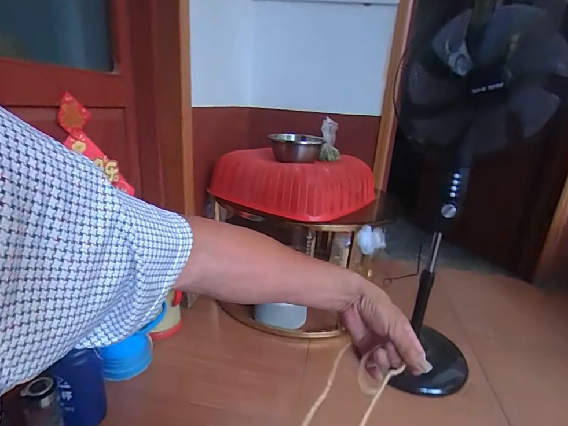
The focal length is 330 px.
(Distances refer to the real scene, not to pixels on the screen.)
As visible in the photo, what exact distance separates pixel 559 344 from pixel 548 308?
0.201 meters

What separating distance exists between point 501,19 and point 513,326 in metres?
1.148

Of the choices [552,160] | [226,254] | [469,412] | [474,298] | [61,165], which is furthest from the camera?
[552,160]

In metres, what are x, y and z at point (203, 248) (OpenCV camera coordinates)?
(-0.090, 0.040, 0.371)

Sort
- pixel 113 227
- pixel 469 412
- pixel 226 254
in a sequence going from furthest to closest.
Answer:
pixel 469 412 → pixel 226 254 → pixel 113 227

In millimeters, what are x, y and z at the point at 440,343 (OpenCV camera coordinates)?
(562, 468, 1192)

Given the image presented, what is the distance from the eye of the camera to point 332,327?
127.3cm

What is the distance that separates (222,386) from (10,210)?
97.6cm

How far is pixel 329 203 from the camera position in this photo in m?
1.143

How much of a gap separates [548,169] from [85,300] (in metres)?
2.132

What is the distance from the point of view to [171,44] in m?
1.037

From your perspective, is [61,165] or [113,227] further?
[113,227]

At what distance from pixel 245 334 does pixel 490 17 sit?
1.189 m

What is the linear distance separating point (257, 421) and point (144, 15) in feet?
4.007

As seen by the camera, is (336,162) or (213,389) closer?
(213,389)

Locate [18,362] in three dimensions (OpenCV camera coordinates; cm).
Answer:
(-15.5, 8.8, 19.1)

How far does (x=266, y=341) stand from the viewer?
3.902ft

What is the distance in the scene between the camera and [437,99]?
88.9cm

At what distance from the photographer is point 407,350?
1.438 ft

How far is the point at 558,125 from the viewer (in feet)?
5.180

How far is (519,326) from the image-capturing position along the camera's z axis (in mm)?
1360

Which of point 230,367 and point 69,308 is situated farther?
point 230,367

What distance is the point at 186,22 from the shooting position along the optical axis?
97.7cm
